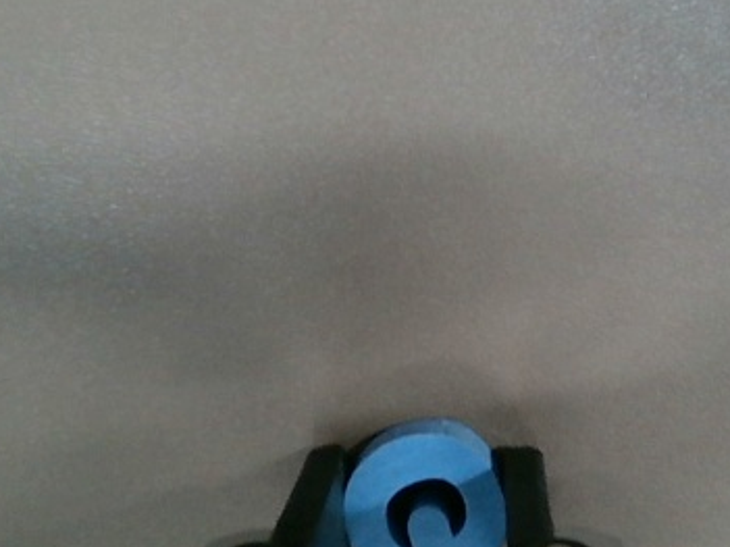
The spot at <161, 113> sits 15.4 centimetres from the camera.
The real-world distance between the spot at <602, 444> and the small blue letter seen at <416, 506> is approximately 3.7 centimetres.
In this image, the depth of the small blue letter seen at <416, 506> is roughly 15.3 centimetres.
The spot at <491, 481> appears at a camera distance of 14.9 centimetres.
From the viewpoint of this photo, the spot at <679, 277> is 14.5 centimetres away.
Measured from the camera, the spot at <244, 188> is 15.5 centimetres away.
